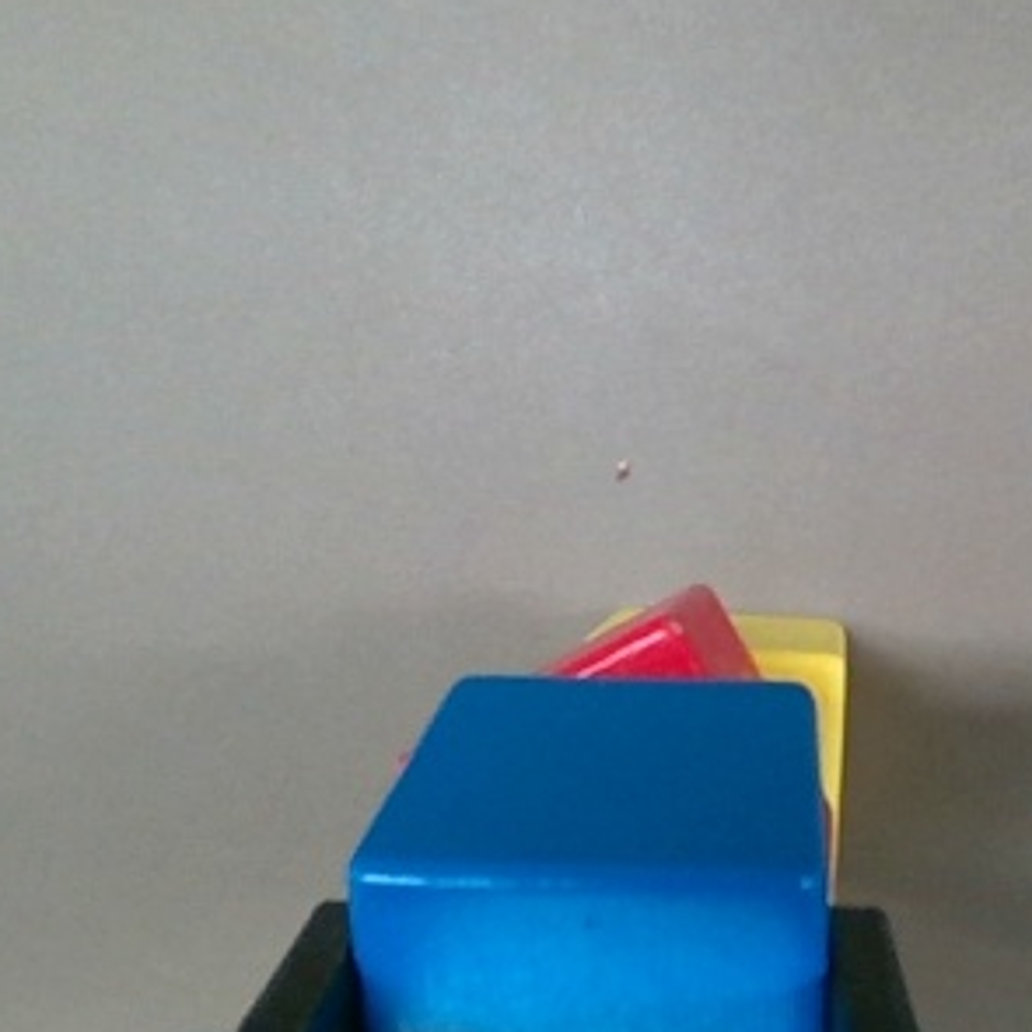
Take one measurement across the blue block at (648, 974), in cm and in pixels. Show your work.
Physical span ≈ 4.8 cm
Opposite edges: (357, 970), (826, 977)
Span in the image = √((826 - 357)² + (977 - 970)²) = 469 px
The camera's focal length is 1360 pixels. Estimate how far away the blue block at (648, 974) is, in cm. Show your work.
Distance = focal length · physical span / span in the image = 1360 · 4.8 / 469 = 13.9 cm
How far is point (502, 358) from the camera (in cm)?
29.9
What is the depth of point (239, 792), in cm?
30.9
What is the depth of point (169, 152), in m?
0.305
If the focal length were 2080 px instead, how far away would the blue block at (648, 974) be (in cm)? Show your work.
Distance = focal length · physical span / span in the image = 2080 · 4.8 / 469 = 21.3 cm
